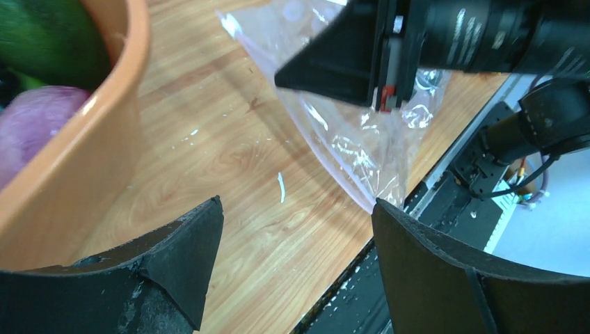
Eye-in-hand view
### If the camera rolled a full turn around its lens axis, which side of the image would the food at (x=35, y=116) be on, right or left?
left

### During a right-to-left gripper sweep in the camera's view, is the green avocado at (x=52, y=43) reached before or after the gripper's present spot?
after

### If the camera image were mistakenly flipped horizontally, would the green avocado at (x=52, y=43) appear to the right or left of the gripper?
right

